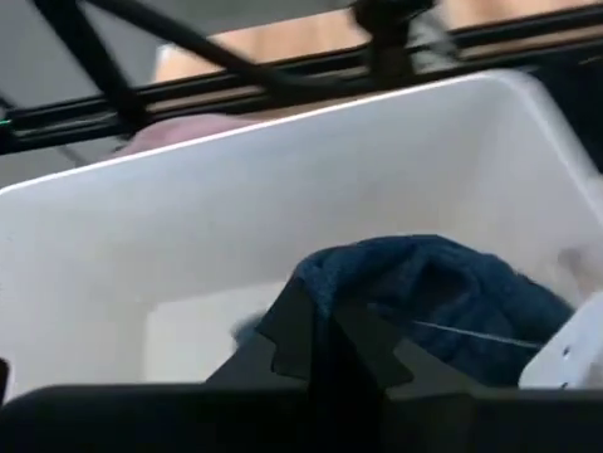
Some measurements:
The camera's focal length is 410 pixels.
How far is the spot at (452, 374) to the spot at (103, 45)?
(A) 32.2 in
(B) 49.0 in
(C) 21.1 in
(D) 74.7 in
(C)
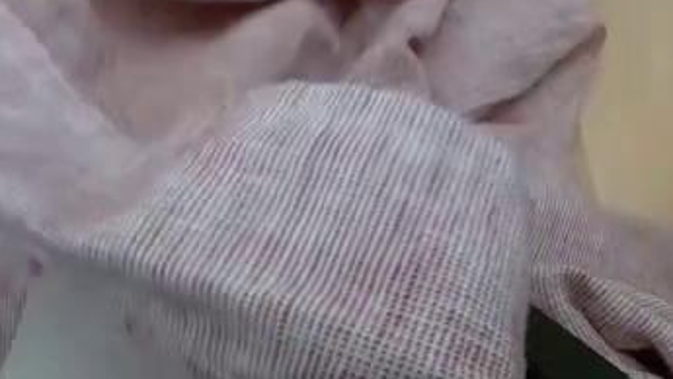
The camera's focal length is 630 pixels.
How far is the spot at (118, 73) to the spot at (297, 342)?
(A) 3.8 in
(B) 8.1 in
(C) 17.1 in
(B)
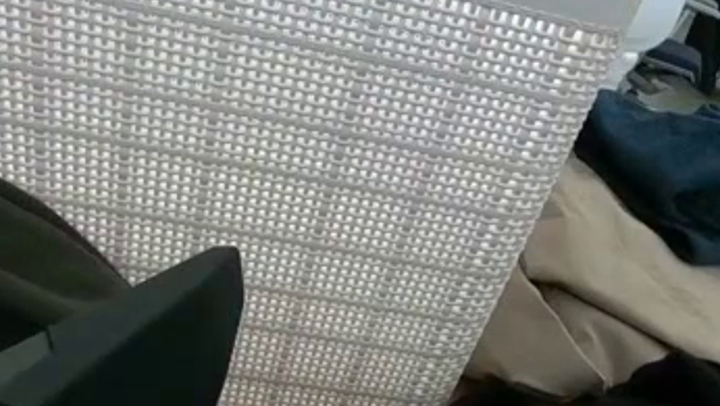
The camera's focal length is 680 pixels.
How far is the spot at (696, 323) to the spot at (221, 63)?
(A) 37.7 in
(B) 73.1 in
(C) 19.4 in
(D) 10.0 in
(D)
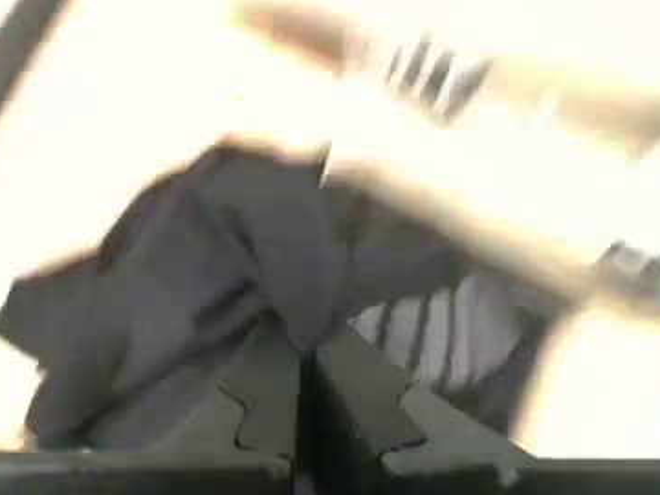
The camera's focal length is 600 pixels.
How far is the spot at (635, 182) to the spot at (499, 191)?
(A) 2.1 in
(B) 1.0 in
(A)
